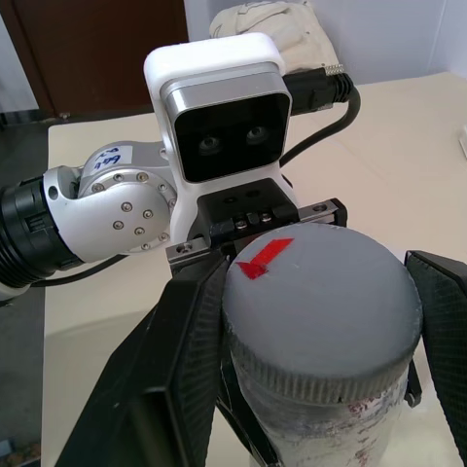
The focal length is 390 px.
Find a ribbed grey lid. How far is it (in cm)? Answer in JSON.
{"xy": [319, 303], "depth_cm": 9.0}
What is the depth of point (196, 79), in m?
0.13
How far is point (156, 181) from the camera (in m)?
0.21
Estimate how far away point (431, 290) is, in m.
0.09
